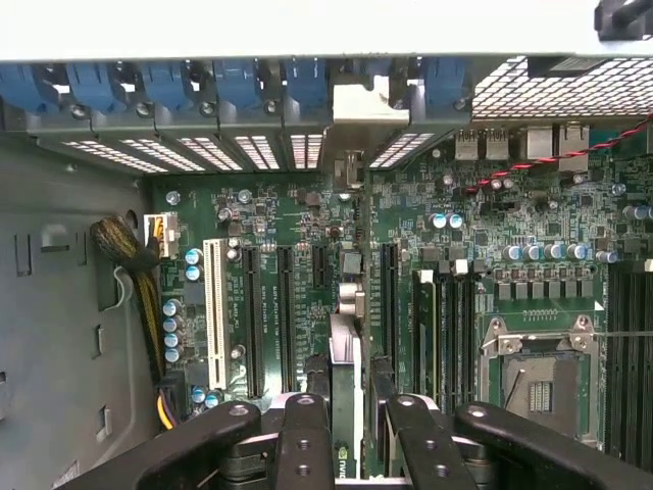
Work out how far the point at x=159, y=380 is from the point at x=320, y=68. Give it in centimeters. Answer in JSON. Answer: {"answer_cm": 20.0}
The point at x=320, y=68 and the point at x=447, y=264: how much farther off is the second one? Give it in centimeters. Answer in JSON. Answer: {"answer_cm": 11.3}
How much distance separates the camera from the point at x=562, y=127? Give it in centimeters. Answer in JSON. Answer: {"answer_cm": 20.8}
